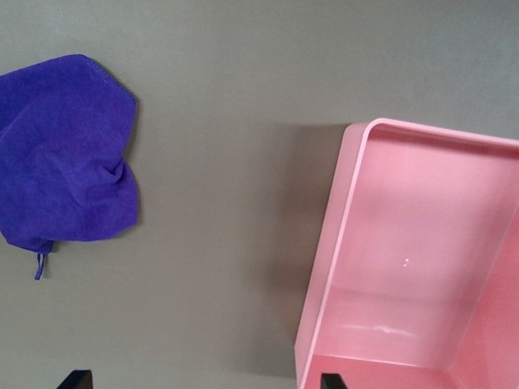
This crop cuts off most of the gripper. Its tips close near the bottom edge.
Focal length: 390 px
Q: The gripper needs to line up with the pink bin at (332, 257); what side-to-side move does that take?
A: Roughly 10.6 centimeters right for the pink bin at (332, 257).
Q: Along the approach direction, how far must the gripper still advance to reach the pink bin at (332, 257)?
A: Around 20.9 centimeters forward.
